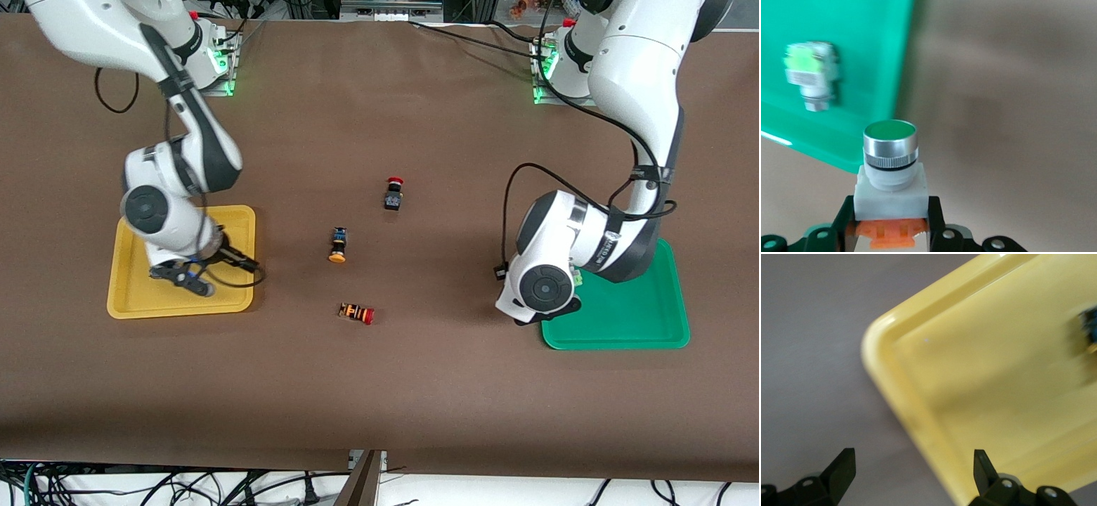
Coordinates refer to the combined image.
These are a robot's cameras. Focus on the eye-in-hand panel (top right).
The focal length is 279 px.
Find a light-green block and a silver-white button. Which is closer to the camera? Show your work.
Light-green block: pixel (811, 68), depth: about 23.6 cm
Silver-white button: pixel (891, 175), depth: about 13.4 cm
Comparison: 13.4 < 23.6
Closer: silver-white button
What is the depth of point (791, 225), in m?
0.426
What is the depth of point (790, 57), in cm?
24.0
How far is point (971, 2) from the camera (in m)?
0.201
